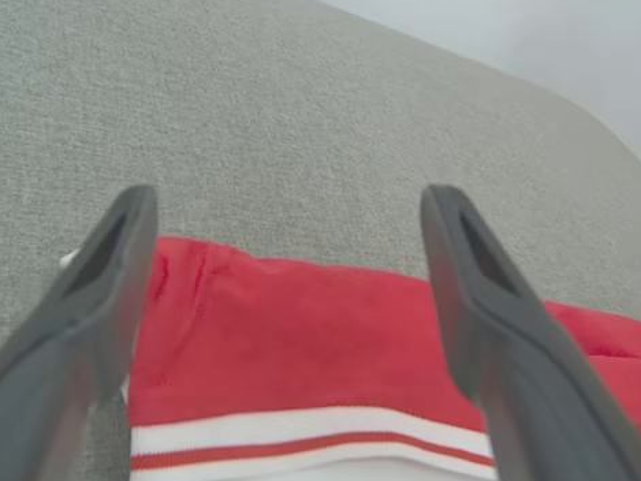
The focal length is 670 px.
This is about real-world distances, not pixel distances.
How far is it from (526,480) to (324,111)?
0.969 feet

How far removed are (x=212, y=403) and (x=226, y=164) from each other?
0.118 metres

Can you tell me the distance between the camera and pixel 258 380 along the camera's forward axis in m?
0.193

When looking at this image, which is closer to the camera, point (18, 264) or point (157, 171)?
point (18, 264)

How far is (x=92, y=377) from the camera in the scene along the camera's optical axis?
0.078 m

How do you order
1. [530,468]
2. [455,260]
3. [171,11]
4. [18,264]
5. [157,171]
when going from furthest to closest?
1. [171,11]
2. [157,171]
3. [18,264]
4. [455,260]
5. [530,468]

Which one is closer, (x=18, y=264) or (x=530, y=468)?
(x=530, y=468)

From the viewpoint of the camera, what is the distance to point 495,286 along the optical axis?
0.085 meters

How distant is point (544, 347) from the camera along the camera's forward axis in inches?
2.95

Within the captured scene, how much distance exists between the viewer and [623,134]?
1.037m

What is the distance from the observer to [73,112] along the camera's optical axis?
0.239 metres

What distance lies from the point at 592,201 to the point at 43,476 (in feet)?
1.623

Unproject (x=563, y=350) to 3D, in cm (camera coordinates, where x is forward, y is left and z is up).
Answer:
(7.6, -2.7, -1.2)

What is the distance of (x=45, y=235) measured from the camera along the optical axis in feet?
0.661

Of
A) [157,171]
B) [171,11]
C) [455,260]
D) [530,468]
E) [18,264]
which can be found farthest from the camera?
[171,11]

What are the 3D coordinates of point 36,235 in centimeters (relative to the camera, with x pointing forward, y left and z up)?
(19.9, 8.8, 0.2)

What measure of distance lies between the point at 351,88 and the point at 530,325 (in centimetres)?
32.7

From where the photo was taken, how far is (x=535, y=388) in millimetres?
72

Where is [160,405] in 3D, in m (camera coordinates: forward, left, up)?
(0.170, 0.041, -0.042)

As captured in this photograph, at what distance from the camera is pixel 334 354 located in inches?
8.51

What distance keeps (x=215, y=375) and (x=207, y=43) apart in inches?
7.96

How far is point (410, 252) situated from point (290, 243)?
7.1 centimetres

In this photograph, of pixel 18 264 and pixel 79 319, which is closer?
pixel 79 319
